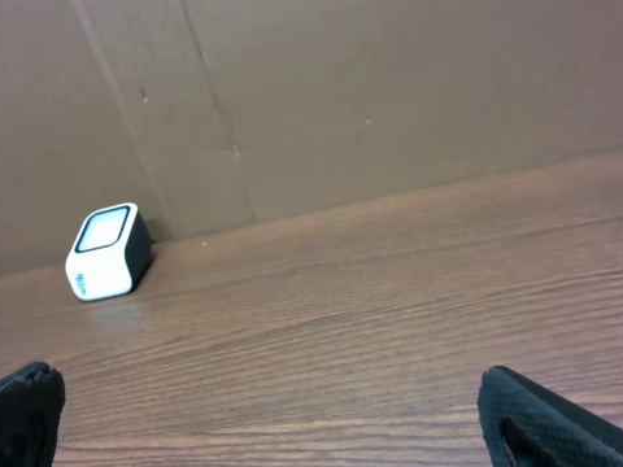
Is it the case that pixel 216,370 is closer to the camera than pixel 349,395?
No
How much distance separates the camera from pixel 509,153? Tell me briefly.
Around 23.1 inches.
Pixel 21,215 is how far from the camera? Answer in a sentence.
That's 27.4 inches.
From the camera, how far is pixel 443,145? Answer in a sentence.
The camera is 23.1 inches from pixel 443,145.
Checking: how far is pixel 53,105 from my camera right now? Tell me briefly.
About 23.5 inches.
